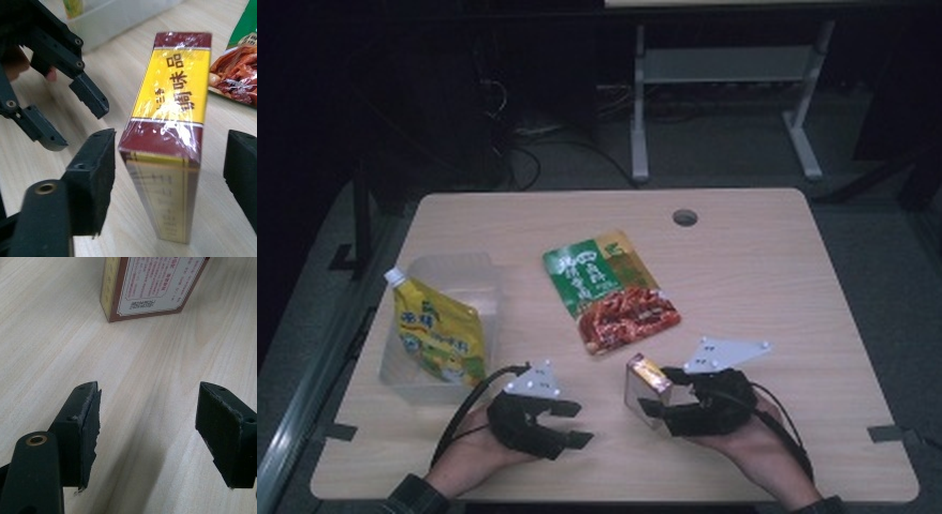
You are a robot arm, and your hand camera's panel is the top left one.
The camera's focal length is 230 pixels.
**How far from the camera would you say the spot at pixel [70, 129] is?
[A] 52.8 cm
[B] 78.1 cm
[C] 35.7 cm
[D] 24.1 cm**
[D]

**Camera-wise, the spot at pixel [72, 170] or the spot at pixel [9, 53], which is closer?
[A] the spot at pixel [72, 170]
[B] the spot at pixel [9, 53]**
[A]

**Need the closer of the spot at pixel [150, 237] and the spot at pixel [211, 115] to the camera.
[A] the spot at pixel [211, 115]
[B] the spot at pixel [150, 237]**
[B]

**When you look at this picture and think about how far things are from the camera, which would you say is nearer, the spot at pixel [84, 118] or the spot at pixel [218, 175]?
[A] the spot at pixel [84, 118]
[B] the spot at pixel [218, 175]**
[B]

